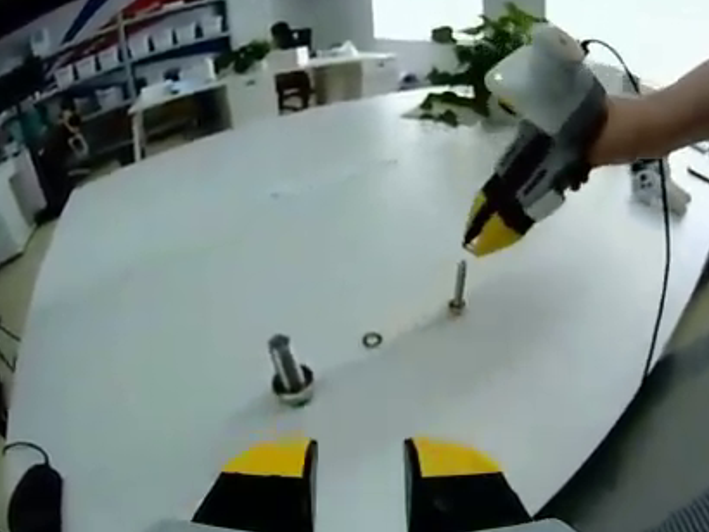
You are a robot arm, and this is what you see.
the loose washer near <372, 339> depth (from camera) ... 35.3 cm.
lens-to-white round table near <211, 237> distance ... 53.4 cm.
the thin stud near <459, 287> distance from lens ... 36.4 cm.
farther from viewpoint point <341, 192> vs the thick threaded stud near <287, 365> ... Point <341, 192>.
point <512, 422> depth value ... 26.3 cm.
